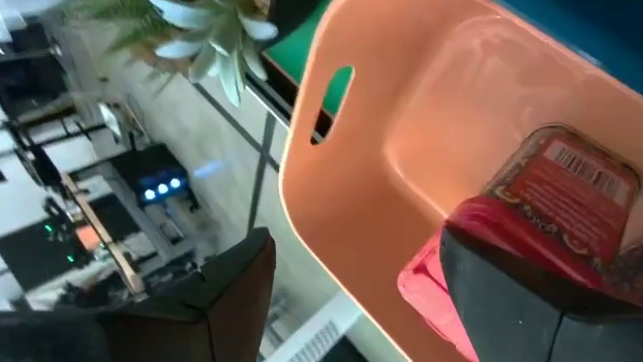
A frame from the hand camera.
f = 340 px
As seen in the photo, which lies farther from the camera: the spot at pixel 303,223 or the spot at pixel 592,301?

spot at pixel 303,223

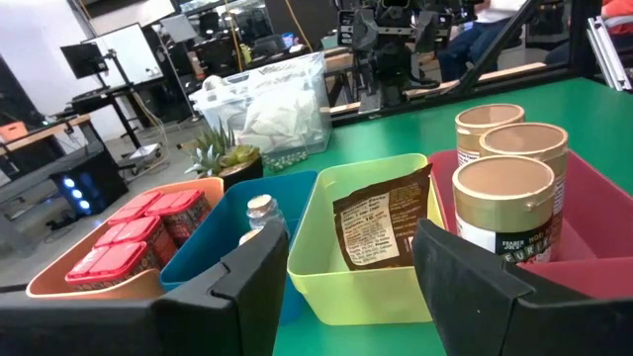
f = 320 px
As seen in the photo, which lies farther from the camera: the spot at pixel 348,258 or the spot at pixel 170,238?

spot at pixel 170,238

